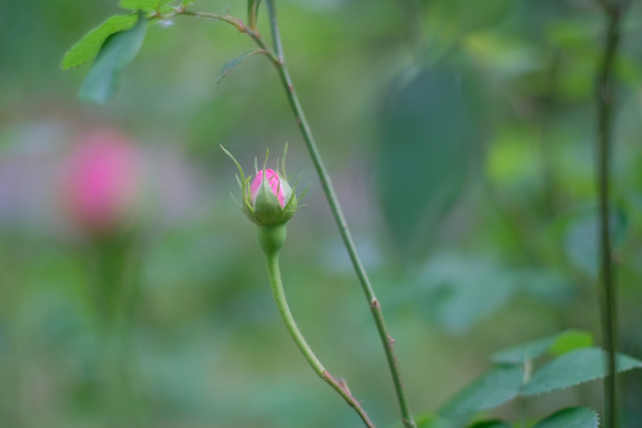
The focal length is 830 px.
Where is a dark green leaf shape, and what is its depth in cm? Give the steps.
Position in the image: (425, 151)
Edge pixels: (404, 251), (444, 64)
Size in pixels = √((444 - 404)² + (251 - 64)²) = 191 px
Real size ≈ 5.0 cm
Distance from the camera = focal length × real size / size in pixels = 830 × 5.0 / 191 = 21.7 cm
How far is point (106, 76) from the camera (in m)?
0.153
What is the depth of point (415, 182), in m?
0.215
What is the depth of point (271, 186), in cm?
16.6
